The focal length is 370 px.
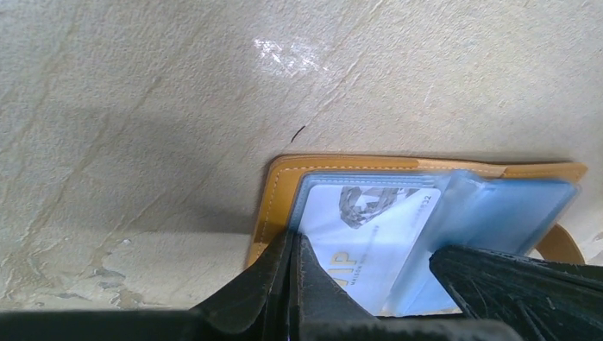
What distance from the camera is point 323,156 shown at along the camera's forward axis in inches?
5.08

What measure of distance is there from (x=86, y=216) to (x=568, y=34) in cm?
17.1

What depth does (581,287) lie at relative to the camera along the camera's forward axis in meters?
0.133

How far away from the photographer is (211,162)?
0.118 metres

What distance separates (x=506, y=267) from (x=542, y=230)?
0.195ft

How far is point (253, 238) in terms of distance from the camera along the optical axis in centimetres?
14.7

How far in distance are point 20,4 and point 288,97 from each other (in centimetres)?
6.4

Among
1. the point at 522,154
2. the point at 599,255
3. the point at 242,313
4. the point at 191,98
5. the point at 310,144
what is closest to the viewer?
the point at 242,313

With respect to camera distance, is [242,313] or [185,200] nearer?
[242,313]

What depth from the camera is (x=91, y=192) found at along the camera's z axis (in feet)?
0.371

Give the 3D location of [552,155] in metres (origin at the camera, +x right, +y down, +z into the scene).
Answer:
(0.119, -0.007, 0.170)

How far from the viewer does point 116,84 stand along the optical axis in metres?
0.094

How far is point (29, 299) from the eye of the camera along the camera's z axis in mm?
137

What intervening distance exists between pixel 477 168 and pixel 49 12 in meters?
0.151

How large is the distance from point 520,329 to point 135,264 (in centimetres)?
14.9

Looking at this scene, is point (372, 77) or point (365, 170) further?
point (365, 170)

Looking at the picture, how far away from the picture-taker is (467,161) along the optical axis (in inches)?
6.06

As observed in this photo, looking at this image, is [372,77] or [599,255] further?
[599,255]

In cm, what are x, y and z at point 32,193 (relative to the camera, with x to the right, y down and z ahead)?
(-7.7, 0.7, 10.8)

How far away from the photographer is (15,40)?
0.081 metres

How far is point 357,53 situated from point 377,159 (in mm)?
44

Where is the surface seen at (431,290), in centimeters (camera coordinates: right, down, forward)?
(7.0, 6.4, 19.4)

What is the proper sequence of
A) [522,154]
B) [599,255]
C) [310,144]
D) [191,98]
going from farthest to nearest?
[599,255] → [522,154] → [310,144] → [191,98]
